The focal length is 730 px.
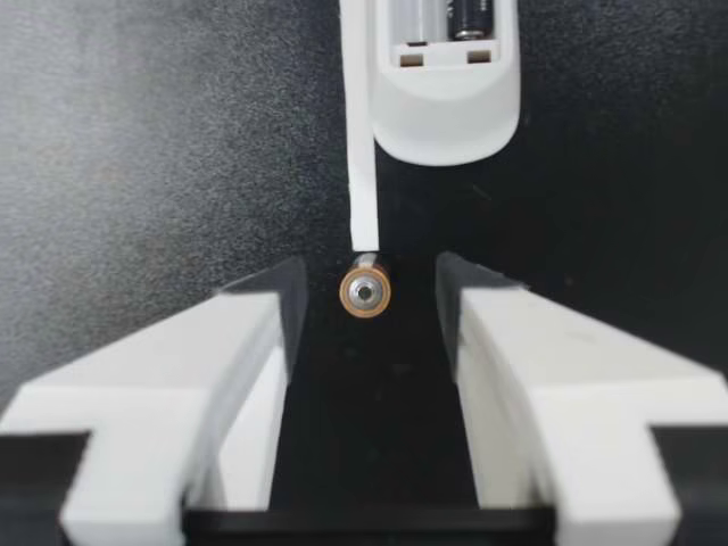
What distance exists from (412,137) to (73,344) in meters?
0.137

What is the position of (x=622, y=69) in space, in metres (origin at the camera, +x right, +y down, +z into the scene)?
(0.085, -0.069, 0.234)

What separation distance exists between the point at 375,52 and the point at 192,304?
0.104 m

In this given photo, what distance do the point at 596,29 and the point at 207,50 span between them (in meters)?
0.127

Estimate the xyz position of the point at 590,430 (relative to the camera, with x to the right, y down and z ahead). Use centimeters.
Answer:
(2.0, 1.3, 6.2)

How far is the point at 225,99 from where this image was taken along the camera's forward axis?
24.0cm

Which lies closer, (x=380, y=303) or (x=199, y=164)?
(x=380, y=303)

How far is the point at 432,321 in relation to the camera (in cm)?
24.6

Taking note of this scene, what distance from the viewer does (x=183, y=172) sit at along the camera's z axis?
0.244 meters

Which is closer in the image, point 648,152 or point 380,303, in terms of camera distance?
point 380,303

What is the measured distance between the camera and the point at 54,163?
0.803 feet

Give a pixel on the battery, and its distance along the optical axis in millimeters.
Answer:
[366, 291], 202 millimeters

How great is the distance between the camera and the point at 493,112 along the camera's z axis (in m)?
0.219

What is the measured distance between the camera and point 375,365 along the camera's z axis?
0.250 metres

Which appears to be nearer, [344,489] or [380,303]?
[380,303]

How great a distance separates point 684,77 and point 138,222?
18.6 cm

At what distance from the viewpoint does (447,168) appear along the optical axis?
24.1cm

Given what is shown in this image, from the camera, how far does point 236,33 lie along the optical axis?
0.781ft
